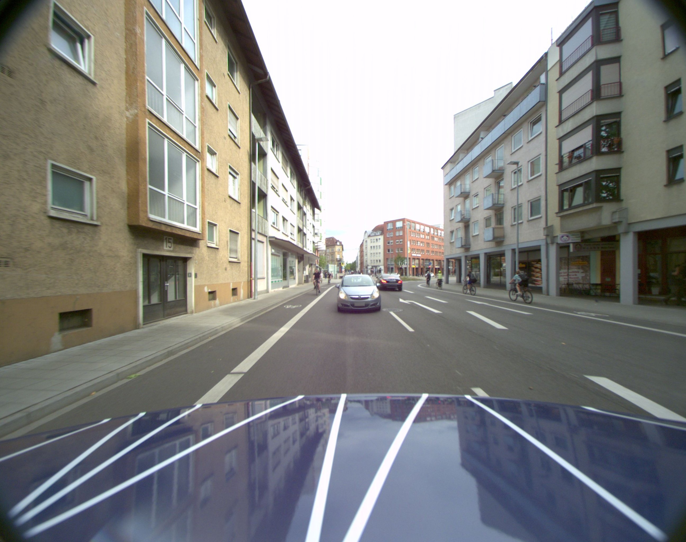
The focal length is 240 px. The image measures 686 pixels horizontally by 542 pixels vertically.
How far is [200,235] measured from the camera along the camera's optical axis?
831 cm

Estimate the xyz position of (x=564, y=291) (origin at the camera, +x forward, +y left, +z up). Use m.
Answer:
(17.45, -15.96, -1.27)

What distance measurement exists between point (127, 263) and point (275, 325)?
13.3 ft

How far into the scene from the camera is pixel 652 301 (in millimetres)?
12513

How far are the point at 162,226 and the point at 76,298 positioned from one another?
2600 mm

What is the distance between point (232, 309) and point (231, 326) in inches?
125

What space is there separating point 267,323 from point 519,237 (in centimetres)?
1922

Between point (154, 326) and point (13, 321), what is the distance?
3003 millimetres

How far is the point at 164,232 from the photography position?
6.66 m

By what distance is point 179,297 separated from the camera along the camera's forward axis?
817 cm

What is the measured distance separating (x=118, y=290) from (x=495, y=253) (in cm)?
2432

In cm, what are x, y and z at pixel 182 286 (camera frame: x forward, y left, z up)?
(801, 537, -42)

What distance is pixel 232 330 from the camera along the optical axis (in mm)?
7172

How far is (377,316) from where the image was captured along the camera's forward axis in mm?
9360

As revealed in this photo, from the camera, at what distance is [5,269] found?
375cm

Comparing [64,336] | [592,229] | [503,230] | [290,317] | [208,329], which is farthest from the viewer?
[503,230]

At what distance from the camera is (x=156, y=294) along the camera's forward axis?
6.94 meters

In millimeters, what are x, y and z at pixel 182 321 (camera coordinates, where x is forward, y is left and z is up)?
(7696, 5164, -1535)

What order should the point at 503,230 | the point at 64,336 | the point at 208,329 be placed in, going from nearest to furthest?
the point at 64,336 → the point at 208,329 → the point at 503,230

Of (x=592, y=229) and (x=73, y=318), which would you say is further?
(x=592, y=229)

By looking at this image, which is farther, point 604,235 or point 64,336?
point 604,235

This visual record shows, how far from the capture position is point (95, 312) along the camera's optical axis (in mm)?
5088

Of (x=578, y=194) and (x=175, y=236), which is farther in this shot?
(x=578, y=194)
